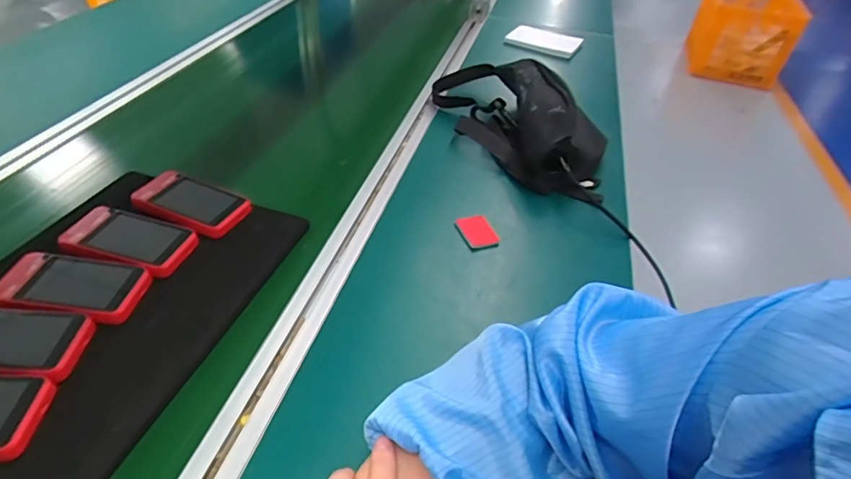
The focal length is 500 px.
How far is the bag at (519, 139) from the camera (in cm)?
74.7
